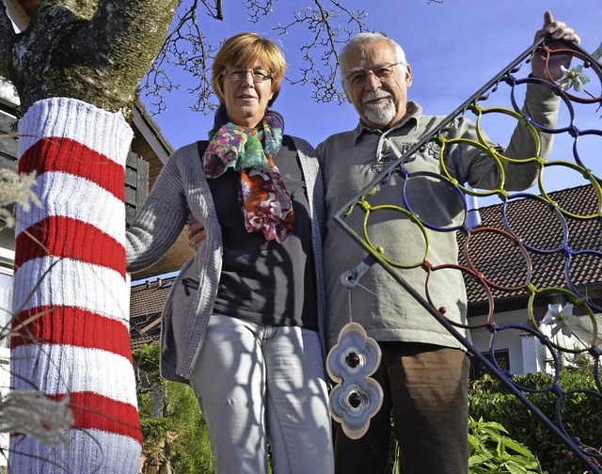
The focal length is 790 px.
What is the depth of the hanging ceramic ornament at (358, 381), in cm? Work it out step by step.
Endpoints: (351, 322), (357, 439)
Real size ≈ 32.7 cm
Size in the image = √((357 − 351)² + (439 − 322)²) = 117 px
Distance = focal length × real size ÷ size in the image = 790 × 32.7 ÷ 117 = 220.8 cm
